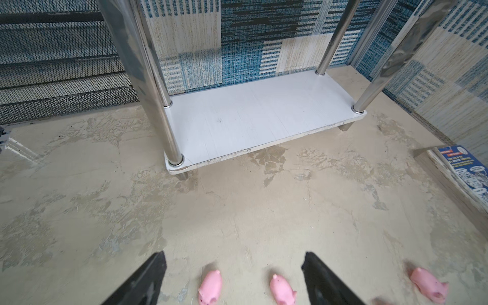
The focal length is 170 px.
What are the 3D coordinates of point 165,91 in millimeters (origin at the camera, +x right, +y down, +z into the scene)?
(-157, -119, 389)

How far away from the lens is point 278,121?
404 millimetres

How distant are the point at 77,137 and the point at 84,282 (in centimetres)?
31.6

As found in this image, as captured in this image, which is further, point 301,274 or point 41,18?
point 41,18

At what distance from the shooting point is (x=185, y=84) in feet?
1.827

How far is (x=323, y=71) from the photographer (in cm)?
51.4

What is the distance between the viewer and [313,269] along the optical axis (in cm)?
7.9

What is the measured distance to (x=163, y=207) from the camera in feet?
1.137

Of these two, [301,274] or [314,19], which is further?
[314,19]

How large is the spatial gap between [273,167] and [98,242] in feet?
1.220

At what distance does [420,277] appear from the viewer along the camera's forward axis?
11.24 inches

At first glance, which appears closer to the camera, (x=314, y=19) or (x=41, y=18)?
(x=41, y=18)

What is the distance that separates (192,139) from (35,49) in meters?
0.394

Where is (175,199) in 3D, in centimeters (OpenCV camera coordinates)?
(-12.4, 10.3, 35.6)

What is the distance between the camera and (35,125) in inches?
17.61

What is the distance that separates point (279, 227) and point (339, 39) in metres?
0.463

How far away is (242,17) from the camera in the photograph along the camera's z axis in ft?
1.556
